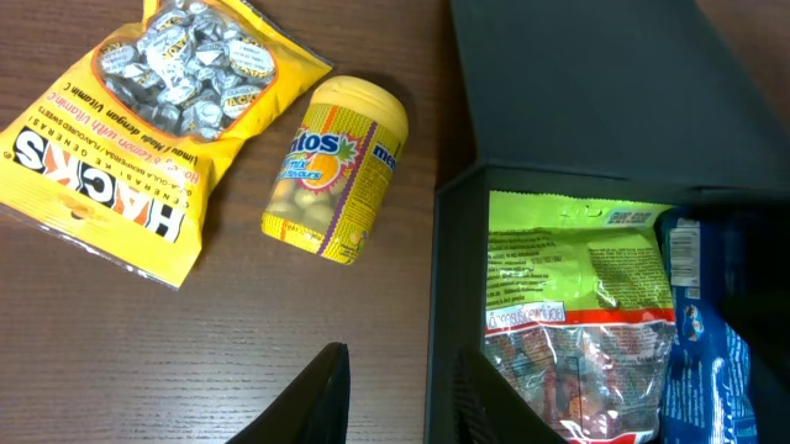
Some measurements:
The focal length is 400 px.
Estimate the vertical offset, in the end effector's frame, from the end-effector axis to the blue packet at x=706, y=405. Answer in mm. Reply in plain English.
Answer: For the arm to point straight at the blue packet at x=706, y=405, its up/down shift in the gripper's frame is 123 millimetres down.
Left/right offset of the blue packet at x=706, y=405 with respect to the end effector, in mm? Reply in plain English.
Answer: To be in line with the blue packet at x=706, y=405, the fingertips should slide 179 millimetres right.
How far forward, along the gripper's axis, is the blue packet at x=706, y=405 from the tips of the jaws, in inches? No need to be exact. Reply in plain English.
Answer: In the pointing direction, the distance still to close between the jaws and the blue packet at x=706, y=405 is 3 inches.
